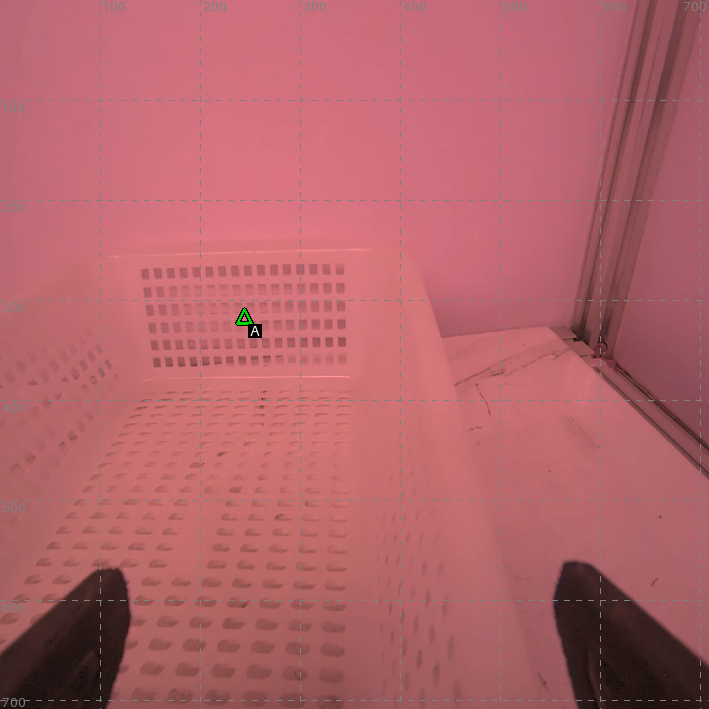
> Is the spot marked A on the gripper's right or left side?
Left.
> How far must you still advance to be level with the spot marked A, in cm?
~25.7 cm.
